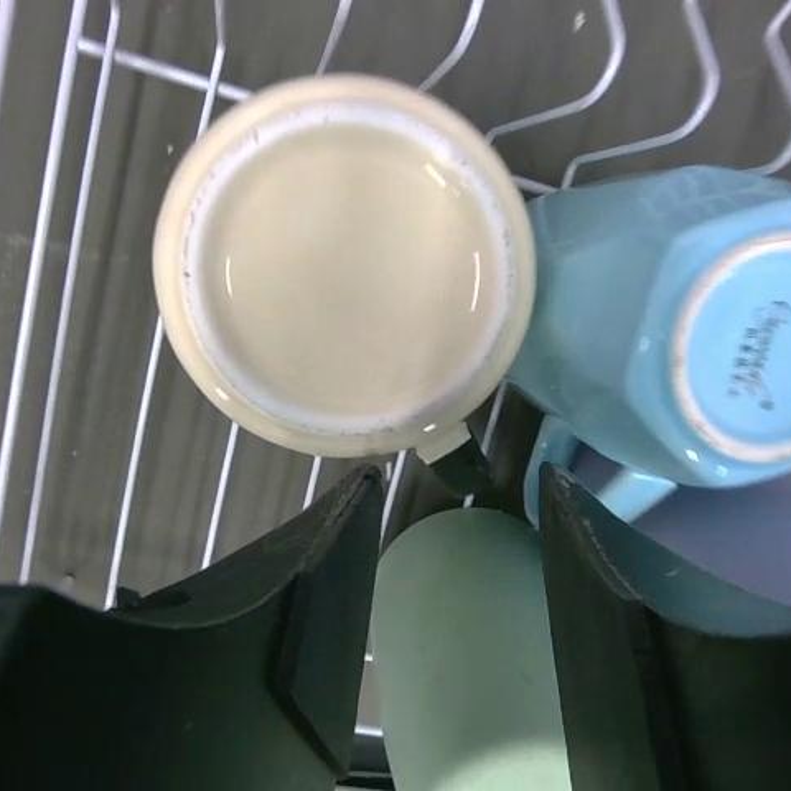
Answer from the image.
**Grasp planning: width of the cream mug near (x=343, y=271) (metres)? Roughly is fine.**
0.08 metres

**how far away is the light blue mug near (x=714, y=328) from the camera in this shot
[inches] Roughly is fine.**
Approximately 5 inches.

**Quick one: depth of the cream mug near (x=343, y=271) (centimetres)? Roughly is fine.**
The cream mug near (x=343, y=271) sits about 14 centimetres away.

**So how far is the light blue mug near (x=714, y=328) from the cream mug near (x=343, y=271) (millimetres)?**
About 76 millimetres, straight-line.

